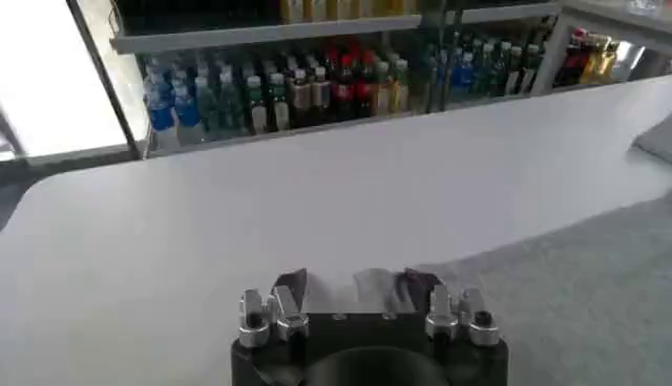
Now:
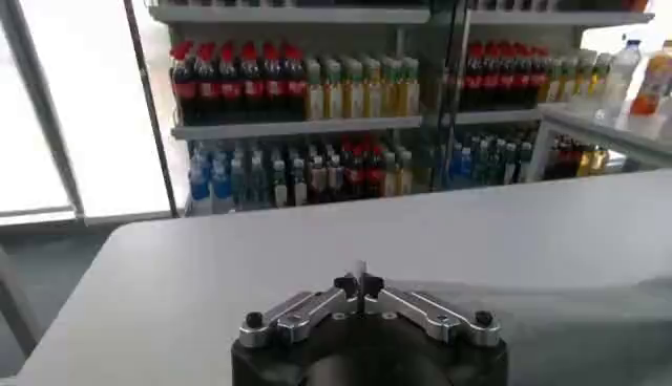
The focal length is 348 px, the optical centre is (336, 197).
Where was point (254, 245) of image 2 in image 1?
[253, 198]
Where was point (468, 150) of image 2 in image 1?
[470, 56]
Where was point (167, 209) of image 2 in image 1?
[124, 142]
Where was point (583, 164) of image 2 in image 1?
[589, 68]
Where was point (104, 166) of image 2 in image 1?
[35, 93]
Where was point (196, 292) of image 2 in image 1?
[176, 284]
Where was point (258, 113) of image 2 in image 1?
[221, 15]
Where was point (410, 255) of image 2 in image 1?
[481, 198]
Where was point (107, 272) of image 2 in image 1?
[23, 260]
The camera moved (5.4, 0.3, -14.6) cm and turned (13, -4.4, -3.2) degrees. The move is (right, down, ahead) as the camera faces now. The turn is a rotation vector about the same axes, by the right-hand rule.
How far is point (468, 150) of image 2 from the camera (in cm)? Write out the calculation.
In image 1: (470, 56)
Lens distortion: small
With the camera's turn undone = (470, 56) rotated by (-13, 4.4, 3.2) degrees = (498, 146)
Shift in x = 498 - 468 = 30 px
Pixels from centre = 498 - 336 = 162 px
Depth = (focal length * move right - pixels from centre * move ahead) / shift = (348 * 5.4 - 162 * (-14.6)) / 30 = (1879.2 - (-2365.2)) / 30 = 4244.4 / 30 = 141.5 cm
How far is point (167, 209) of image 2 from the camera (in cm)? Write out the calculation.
In image 1: (124, 142)
Lens distortion: small
With the camera's turn undone = (124, 142) rotated by (-13, 4.4, 3.2) degrees = (163, 212)
Shift in x = 163 - 167 = -4 px, too small to triangulate
Depth ≈ 187.3 cm
